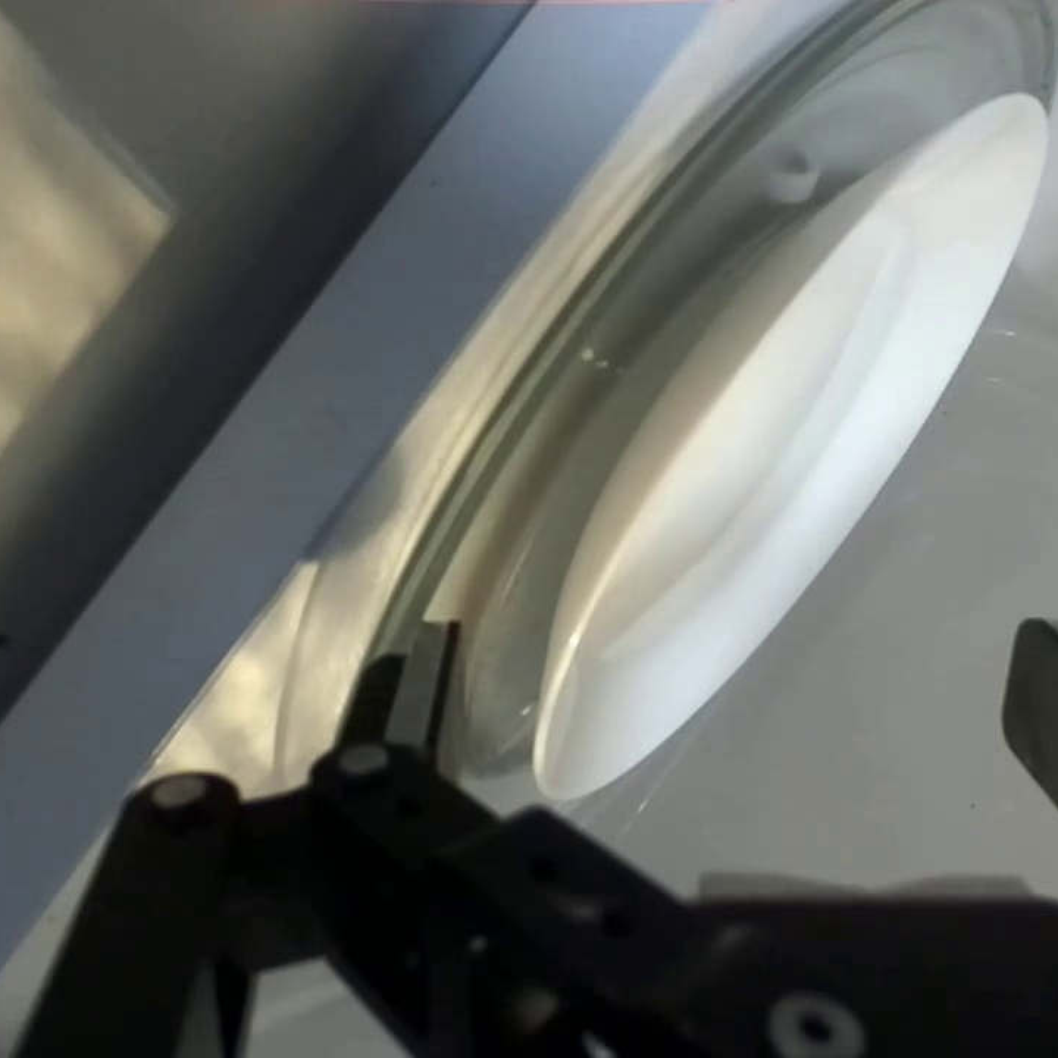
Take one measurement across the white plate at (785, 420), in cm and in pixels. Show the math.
Actual size ≈ 15.8 cm
Edge pixels: (535, 771), (1018, 94)
Size in the image = √((1018 − 535)² + (771 − 94)²) = 832 px
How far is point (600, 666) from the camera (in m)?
0.247
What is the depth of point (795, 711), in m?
0.393
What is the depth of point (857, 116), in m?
0.185
